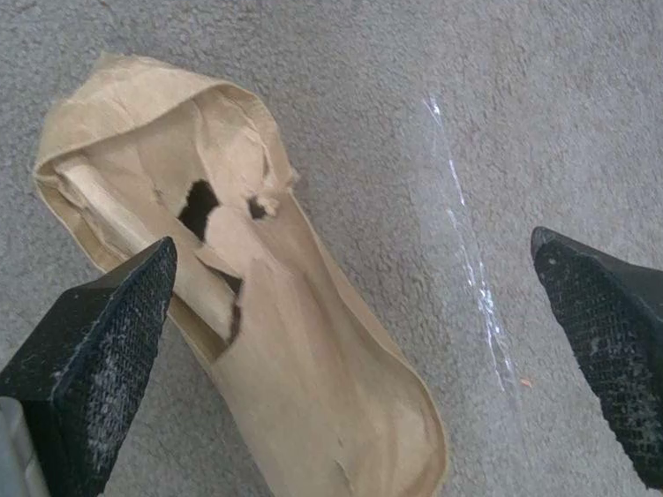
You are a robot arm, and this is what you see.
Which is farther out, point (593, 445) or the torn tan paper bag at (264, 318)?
point (593, 445)
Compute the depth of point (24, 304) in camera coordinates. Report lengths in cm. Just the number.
17.3
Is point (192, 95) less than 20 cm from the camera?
Yep
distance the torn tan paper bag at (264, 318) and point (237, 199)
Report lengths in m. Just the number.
0.033
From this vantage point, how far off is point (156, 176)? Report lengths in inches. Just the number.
5.6
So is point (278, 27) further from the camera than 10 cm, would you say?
Yep
